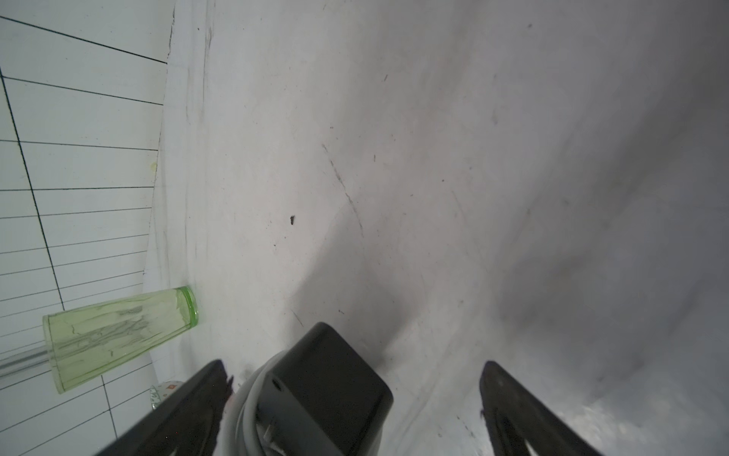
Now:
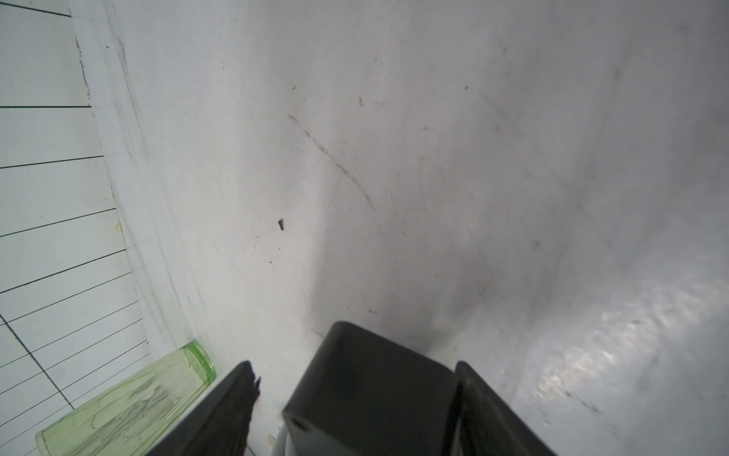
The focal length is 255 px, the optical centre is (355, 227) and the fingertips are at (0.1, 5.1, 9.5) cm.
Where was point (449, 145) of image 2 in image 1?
[423, 213]
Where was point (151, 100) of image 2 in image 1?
[220, 83]
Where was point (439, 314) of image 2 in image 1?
[392, 341]
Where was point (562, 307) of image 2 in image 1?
[467, 352]
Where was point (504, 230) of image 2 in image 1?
[444, 285]
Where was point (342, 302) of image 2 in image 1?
[321, 296]
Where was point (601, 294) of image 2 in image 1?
[492, 352]
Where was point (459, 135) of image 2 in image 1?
[431, 209]
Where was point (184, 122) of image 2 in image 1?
[241, 112]
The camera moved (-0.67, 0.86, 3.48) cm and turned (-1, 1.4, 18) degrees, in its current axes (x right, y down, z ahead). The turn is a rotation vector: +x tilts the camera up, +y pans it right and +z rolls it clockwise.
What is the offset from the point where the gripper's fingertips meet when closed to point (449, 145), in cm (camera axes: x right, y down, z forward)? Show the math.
Same point in image 1: (423, 213)
Lens distortion: small, but non-square pixels can throw off triangulation
Depth by eye ≈ 8.9 cm
Right of the camera ≈ 3.3 cm
Down from the camera ≈ -2.7 cm
Offset = (right, down, depth) - fingertips = (3.3, -2.7, 8.9) - (0.1, 5.1, 9.5) = (3.2, -7.8, -0.6) cm
Between the fingers? no
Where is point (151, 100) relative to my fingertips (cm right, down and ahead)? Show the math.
Same point in image 1: (220, 83)
Lens distortion: small, but non-square pixels can throw off triangulation
Depth by eye ≈ 19.8 cm
Right of the camera ≈ -15.8 cm
Down from the camera ≈ -9.2 cm
Offset = (right, down, depth) - fingertips = (-15.8, -9.2, 19.8) - (0.1, 5.1, 9.5) = (-15.9, -14.3, 10.3) cm
Between the fingers? no
